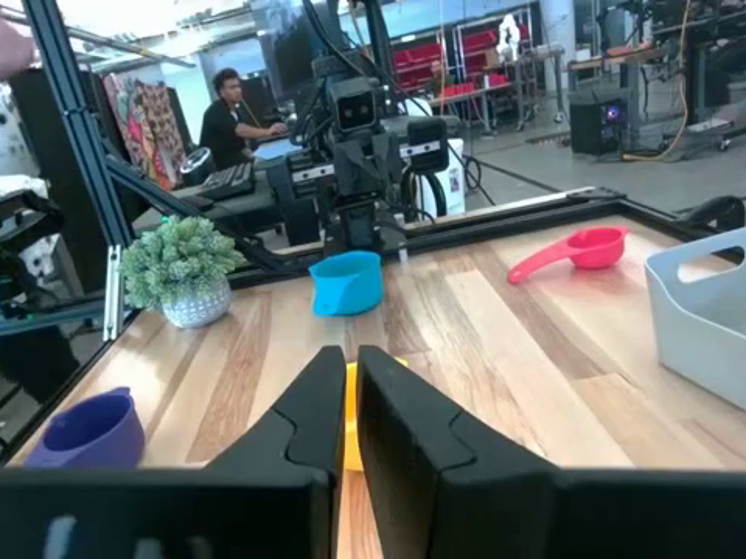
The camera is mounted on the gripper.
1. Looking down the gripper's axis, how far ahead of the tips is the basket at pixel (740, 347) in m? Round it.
0.18
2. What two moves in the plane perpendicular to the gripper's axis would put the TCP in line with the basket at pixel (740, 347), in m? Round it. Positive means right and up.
[0.26, -0.09]
